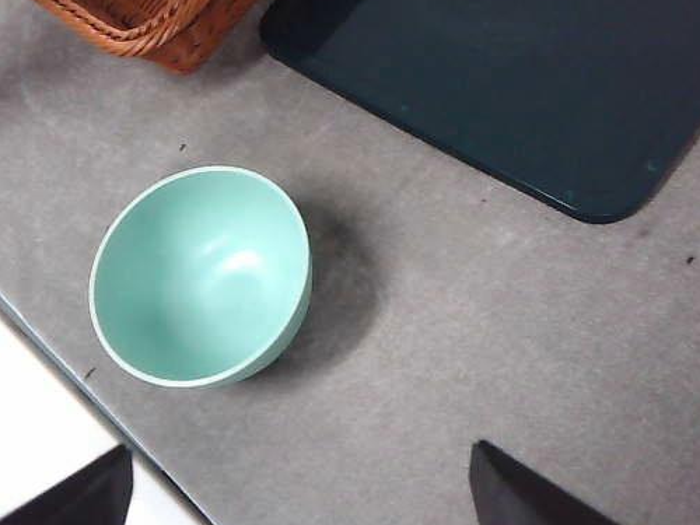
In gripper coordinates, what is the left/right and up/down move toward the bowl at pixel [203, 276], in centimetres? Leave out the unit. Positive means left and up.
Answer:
(5.8, -4.4)
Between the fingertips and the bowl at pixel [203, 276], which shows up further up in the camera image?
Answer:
the bowl at pixel [203, 276]
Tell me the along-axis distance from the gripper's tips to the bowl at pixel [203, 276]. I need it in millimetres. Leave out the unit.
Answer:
254
